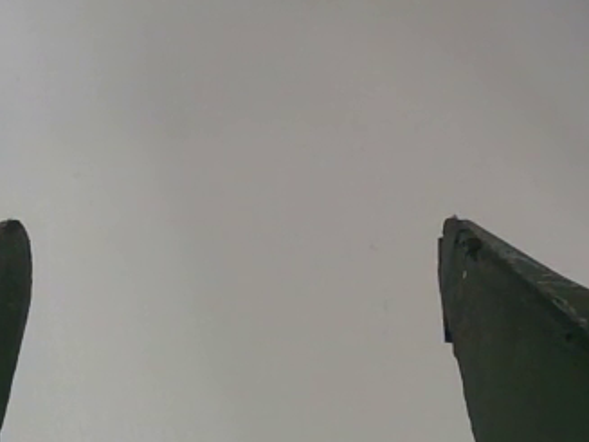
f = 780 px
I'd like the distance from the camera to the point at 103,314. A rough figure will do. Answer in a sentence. The point at 103,314 sits about 350 mm away.
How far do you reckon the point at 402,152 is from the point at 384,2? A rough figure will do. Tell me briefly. Roughly 92 mm.
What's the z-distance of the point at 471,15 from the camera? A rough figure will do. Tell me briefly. Roughly 475 mm.
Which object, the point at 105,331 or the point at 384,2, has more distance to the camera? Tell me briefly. Probably the point at 384,2.
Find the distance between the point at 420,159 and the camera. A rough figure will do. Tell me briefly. Depth: 436 mm.
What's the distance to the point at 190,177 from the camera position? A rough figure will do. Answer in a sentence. The camera is 379 mm from the point at 190,177.
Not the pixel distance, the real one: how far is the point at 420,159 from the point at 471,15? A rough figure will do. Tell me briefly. approx 107 mm
